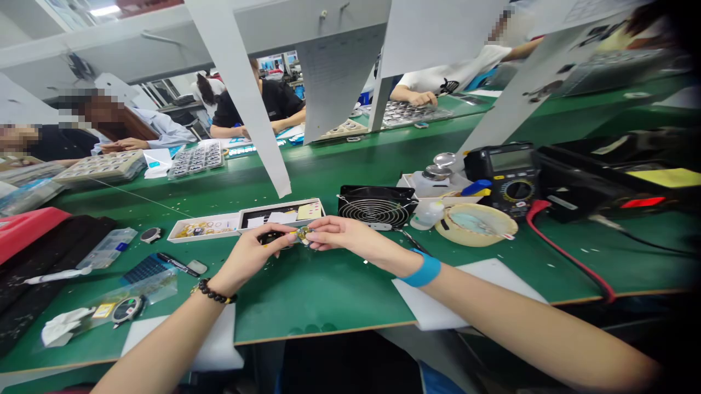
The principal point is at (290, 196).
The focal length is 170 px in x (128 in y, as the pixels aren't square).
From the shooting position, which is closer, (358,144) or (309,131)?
(309,131)

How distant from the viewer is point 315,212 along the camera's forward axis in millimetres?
398

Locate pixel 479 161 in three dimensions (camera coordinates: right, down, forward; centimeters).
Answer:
(34.1, -8.4, 30.8)

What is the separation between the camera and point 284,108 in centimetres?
91.1

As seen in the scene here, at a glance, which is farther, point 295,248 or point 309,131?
point 309,131

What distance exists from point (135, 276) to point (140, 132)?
986mm

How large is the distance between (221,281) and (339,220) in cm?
21.2

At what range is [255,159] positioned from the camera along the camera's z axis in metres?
0.738

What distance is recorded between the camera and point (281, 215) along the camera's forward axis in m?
0.421

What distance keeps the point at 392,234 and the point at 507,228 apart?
0.168 m

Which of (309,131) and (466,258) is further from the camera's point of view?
(309,131)

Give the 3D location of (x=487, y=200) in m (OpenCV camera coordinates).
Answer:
(0.366, 0.011, 0.316)

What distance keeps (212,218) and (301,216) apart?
9.51 inches

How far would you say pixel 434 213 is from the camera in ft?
0.973

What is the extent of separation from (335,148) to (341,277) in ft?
2.101

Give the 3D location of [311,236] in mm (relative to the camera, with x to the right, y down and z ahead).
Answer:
(32, 83, 271)

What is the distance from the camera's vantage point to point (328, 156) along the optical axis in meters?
0.736

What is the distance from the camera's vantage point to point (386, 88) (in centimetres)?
58.3

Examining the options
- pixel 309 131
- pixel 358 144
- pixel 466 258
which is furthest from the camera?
pixel 358 144

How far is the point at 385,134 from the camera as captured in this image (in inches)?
28.80

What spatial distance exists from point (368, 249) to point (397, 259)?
0.116ft

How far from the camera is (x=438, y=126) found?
2.278 ft

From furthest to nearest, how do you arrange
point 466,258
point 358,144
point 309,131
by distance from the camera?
point 358,144, point 309,131, point 466,258
